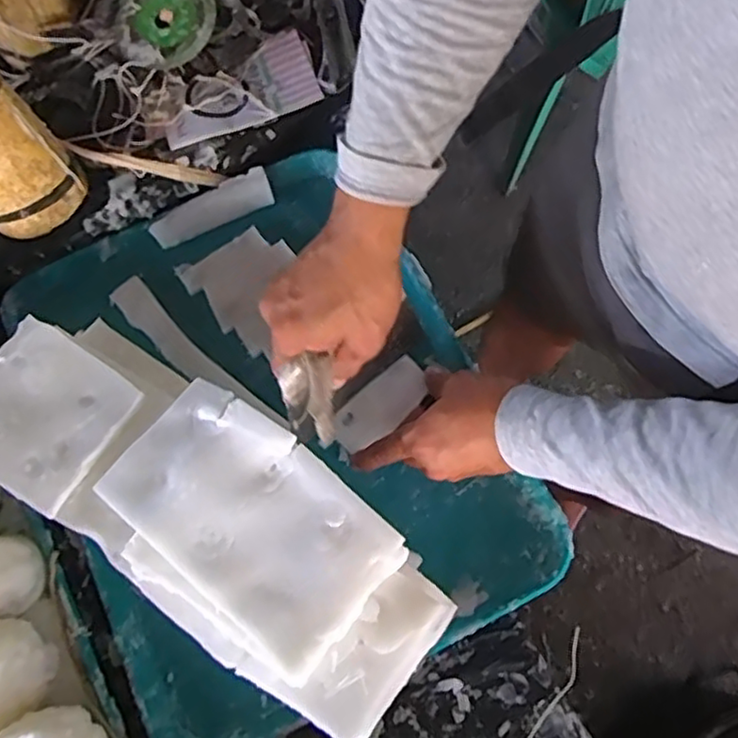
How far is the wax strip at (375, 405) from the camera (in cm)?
55.1
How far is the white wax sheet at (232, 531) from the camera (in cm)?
46.1
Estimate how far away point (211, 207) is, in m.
0.616
